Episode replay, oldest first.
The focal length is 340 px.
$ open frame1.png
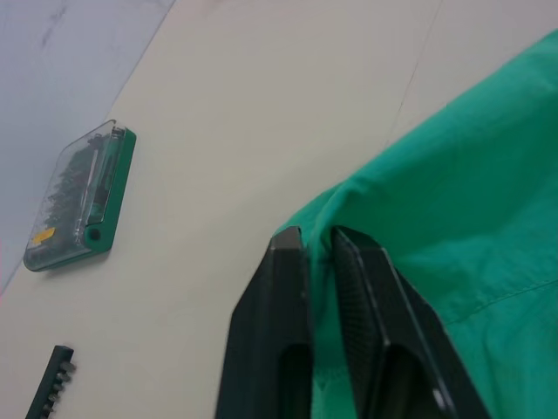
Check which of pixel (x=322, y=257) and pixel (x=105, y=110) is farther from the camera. pixel (x=105, y=110)
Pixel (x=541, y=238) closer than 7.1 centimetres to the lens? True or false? false
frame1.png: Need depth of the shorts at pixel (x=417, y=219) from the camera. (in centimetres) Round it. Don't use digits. ten centimetres
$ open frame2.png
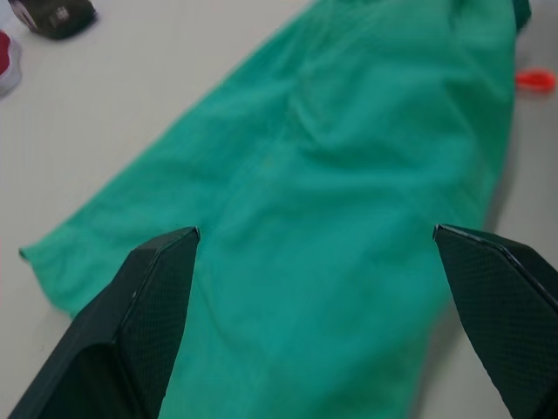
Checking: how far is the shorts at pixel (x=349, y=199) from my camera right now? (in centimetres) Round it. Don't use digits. nineteen centimetres
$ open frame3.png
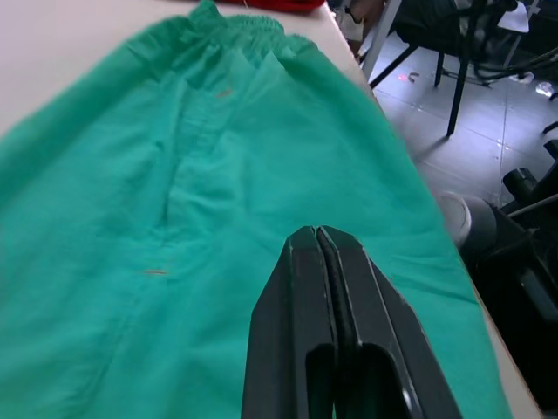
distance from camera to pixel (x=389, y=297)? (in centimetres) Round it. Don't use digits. seven centimetres
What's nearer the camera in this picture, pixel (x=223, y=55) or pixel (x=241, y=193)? pixel (x=241, y=193)
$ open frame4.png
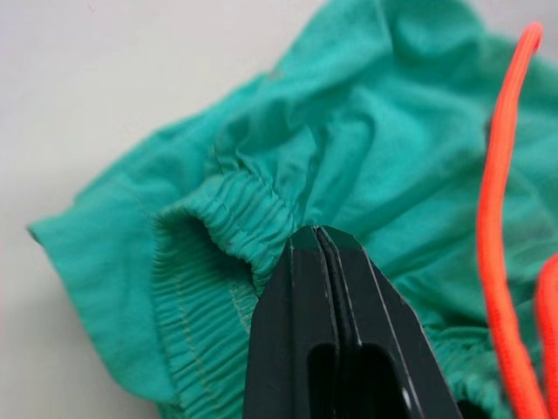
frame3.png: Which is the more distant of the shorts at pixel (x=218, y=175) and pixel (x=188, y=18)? pixel (x=188, y=18)
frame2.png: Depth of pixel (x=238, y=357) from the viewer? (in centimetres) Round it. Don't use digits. seventeen centimetres
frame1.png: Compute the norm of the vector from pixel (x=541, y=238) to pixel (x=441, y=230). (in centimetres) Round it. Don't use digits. three centimetres
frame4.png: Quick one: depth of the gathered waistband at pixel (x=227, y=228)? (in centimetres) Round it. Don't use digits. nine centimetres
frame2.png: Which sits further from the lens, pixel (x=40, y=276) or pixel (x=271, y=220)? pixel (x=40, y=276)
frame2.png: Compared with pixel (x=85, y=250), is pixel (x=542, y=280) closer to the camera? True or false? true
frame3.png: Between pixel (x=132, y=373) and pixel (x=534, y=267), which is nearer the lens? pixel (x=132, y=373)
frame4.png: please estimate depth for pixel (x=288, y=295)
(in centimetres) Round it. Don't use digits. seven centimetres
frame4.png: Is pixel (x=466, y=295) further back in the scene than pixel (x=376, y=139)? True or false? false
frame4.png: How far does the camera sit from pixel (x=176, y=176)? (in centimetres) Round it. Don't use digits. ten centimetres
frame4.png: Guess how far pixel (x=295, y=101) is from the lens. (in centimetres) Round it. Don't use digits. eleven centimetres
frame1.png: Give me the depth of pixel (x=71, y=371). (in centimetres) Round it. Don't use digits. twenty-nine centimetres
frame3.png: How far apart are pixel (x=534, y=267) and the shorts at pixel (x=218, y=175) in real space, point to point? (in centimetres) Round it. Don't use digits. thirty-one centimetres
